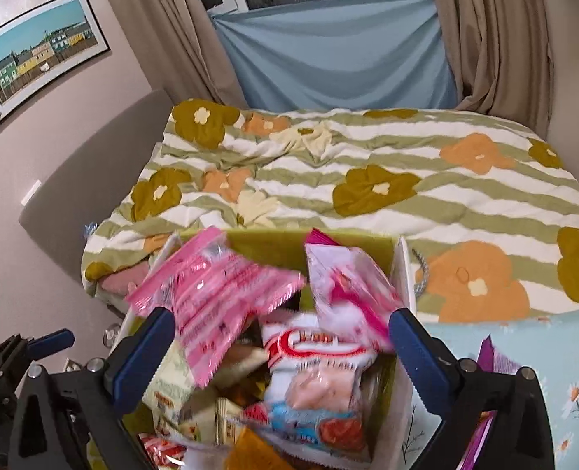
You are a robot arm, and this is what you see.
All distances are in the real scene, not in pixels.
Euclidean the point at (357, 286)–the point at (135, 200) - 96.4 cm.
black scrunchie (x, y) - Not in frame.
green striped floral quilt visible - Yes.
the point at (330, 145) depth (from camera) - 86.0 cm.
